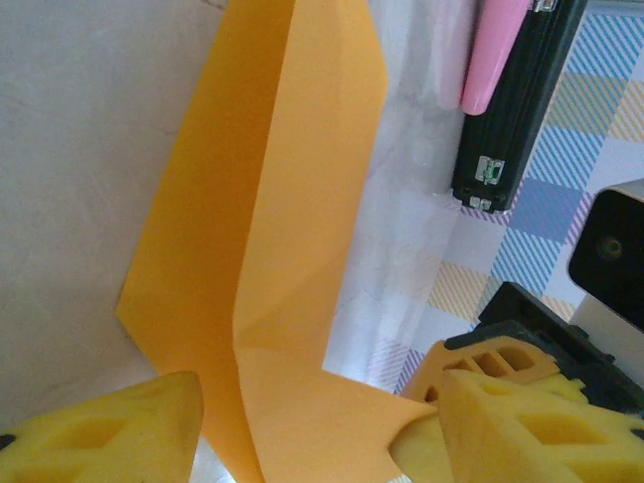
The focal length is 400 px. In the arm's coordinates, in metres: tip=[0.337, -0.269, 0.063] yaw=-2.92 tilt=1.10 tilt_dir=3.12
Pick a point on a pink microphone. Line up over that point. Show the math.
Pink microphone: pixel (504, 15)
Spot straight below the gripper: (181, 326)
Offset right in the picture ≈ 0.280 m
Offset up in the picture ≈ 0.041 m
Picture right, in the arm's axes = (cos(yaw), sin(yaw)) = (cos(-2.92), sin(-2.92)) = (-0.976, -0.220)
Picture up, in the arm's axes = (-sin(yaw), cos(yaw)) = (0.220, -0.976)
Move = offset right × picture right + offset up × picture up = 0.280 × (-0.976, -0.220) + 0.041 × (0.220, -0.976) = (-0.264, -0.102) m
Goal = tip + move = (0.337, -0.269) + (-0.264, -0.102) = (0.073, -0.371) m
Length of the move = √((-0.264)² + (-0.102)²) = 0.283 m
Lined up before the move (within 0.02 m)? 0.283 ≥ 0.02, so no
